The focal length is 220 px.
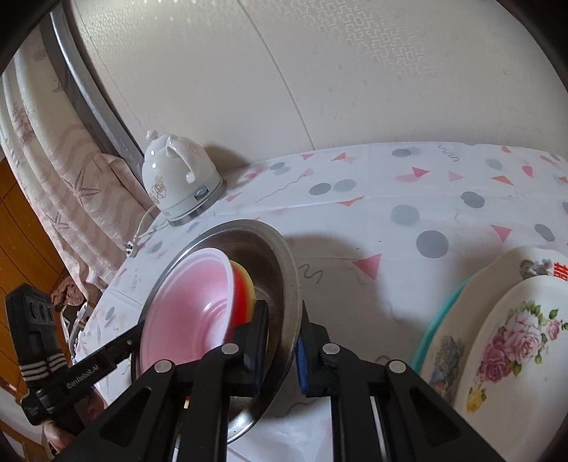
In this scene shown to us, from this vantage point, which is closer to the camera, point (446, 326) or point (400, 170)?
point (446, 326)

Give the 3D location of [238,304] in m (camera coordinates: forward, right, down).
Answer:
(0.106, -0.021, 0.029)

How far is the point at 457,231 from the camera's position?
0.146 metres

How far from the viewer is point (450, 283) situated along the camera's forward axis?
0.124 metres

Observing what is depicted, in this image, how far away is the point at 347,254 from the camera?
0.185 metres

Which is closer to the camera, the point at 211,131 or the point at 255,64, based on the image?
the point at 255,64

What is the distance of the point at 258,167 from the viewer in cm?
41.8

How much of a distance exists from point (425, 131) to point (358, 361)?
375mm

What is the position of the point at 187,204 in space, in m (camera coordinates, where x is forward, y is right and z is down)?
(0.372, -0.170, -0.079)

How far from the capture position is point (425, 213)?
17.7cm

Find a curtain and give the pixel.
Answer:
(53,178)

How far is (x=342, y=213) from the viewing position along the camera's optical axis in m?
0.226

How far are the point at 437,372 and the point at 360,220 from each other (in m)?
0.164

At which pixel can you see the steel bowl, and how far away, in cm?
(280, 256), 12.8 cm

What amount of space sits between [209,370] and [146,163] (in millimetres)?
412

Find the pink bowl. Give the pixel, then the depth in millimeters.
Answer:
(188,302), 159 millimeters

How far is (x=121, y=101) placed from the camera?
1.174 ft

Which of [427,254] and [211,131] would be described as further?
[211,131]

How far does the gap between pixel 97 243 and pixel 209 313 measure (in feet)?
2.063

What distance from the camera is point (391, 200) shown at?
207 millimetres
